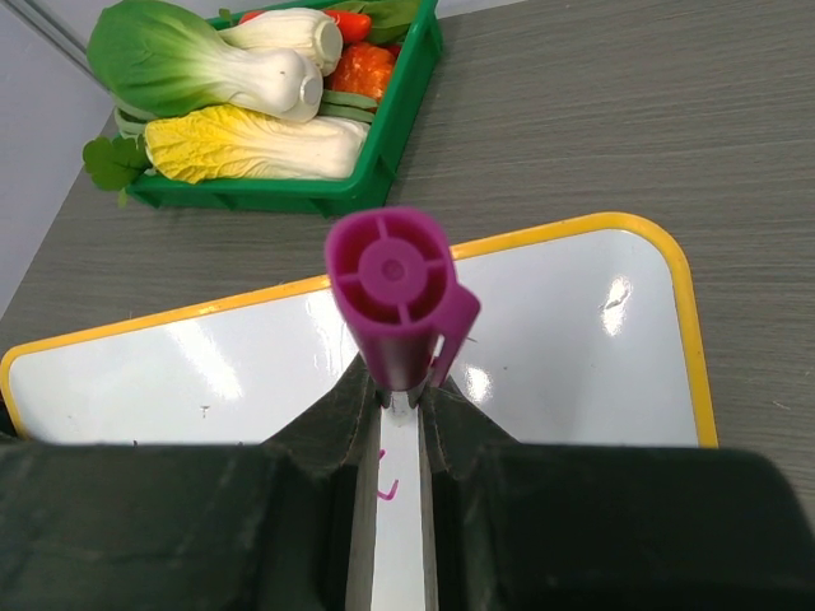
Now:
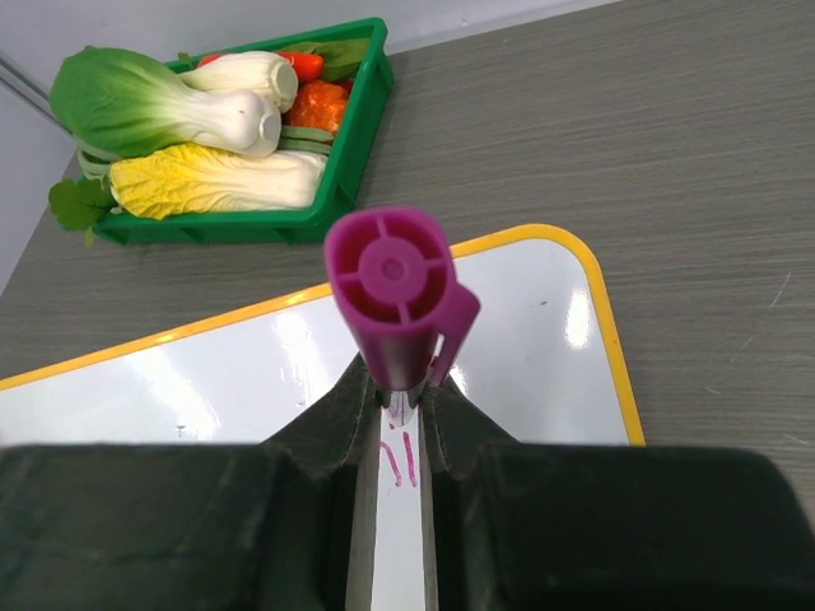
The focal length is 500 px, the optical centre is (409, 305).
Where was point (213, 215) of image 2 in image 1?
[248, 182]
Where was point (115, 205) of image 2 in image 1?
[149, 166]
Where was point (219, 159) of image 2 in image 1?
[257, 123]
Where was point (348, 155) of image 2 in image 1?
[391, 125]
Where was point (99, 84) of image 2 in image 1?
[137, 38]
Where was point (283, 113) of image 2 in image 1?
[325, 77]
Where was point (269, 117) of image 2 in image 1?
[310, 80]
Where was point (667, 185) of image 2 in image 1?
[743, 173]
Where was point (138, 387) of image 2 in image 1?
[162, 362]
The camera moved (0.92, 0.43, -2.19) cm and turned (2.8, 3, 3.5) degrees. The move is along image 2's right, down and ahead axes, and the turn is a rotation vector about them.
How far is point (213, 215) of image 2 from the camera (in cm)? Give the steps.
Match in image 1: (248, 182)
Lens distortion: small
Corrected for the turn = (248, 182) rotated by (-2.8, -3, -3.5) degrees = (214, 216)
Shift in x = 214 - 213 = 1 px, too small to triangulate
Estimated depth ~ 46.1 cm
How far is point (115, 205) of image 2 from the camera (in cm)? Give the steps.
Match in image 1: (149, 166)
Lens distortion: small
Corrected for the turn = (149, 166) rotated by (-2.8, -3, -3.5) degrees = (111, 205)
Shift in x = 111 - 115 = -4 px, too small to triangulate
Estimated depth ~ 53.0 cm
